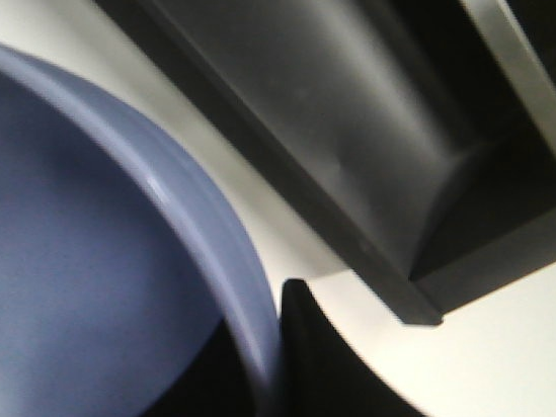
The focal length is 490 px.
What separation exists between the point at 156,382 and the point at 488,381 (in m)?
0.44

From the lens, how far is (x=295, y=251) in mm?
402

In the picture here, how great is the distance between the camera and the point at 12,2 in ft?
0.92

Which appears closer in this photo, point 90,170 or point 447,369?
point 90,170

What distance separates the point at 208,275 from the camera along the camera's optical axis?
8.8 cm

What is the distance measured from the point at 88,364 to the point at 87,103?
11.0 cm

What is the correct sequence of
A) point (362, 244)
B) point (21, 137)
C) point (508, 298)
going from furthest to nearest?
point (508, 298) → point (362, 244) → point (21, 137)

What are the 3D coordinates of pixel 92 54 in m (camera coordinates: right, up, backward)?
(-0.113, 0.095, -0.300)

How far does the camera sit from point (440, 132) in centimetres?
37.3

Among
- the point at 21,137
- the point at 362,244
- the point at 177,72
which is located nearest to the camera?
the point at 21,137

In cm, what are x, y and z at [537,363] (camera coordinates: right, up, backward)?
(25.7, -15.4, -50.8)

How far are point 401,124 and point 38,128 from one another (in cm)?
26.7

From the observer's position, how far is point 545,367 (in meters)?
0.51

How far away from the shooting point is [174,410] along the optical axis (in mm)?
68

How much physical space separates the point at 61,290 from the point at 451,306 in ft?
0.74

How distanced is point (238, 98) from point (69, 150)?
0.420 ft

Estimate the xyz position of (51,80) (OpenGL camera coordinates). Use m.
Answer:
(-0.042, 0.024, -0.090)

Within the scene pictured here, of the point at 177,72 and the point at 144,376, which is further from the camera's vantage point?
the point at 177,72

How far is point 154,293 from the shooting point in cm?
16.8

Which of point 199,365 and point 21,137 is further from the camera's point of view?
point 21,137

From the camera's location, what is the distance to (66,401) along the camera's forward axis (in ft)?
0.54

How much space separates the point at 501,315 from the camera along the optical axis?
0.47m

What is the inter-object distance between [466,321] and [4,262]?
40.5 centimetres
